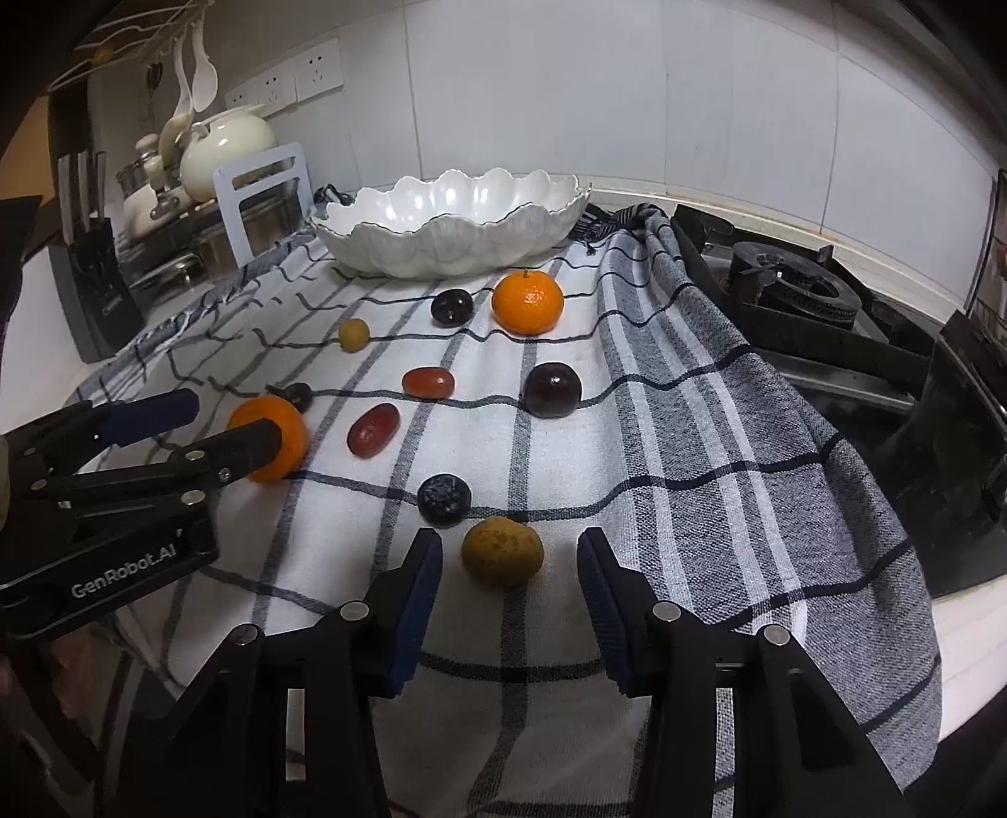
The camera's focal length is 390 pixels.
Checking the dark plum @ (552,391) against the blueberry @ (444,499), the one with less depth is the blueberry.
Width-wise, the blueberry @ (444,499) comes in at 22 millimeters.
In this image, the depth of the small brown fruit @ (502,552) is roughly 119 millimeters.
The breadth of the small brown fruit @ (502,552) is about 28 millimeters.
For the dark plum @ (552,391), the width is 29 millimeters.
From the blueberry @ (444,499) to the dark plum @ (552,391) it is 72 millimeters.
